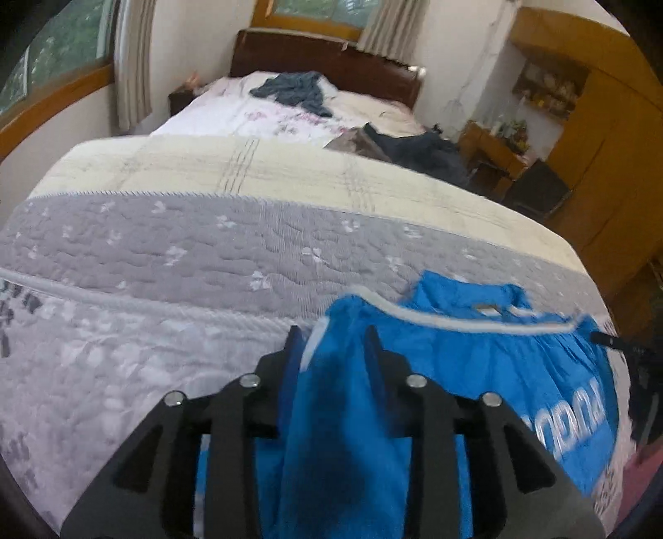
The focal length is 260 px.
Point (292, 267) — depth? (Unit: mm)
235 mm
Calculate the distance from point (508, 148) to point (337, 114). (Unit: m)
1.542 m
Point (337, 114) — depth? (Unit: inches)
60.4 in
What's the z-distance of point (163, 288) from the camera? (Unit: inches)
7.3 in
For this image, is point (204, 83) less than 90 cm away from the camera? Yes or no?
No
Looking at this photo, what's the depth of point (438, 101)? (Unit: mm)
2050 mm
